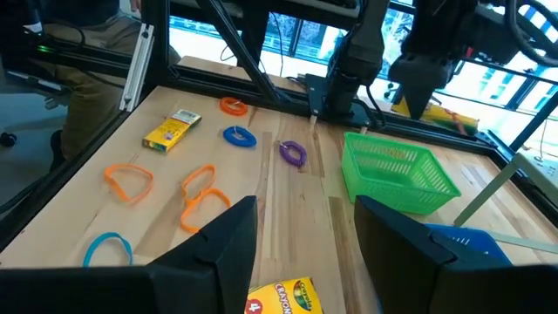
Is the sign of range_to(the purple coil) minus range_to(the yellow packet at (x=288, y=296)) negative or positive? positive
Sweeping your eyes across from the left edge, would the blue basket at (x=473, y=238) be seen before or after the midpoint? after
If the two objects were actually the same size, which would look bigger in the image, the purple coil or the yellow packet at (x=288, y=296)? the yellow packet
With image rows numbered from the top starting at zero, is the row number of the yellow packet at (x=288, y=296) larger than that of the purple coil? yes
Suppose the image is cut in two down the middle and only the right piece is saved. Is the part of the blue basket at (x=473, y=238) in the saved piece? yes
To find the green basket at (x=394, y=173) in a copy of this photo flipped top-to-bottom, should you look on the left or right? right
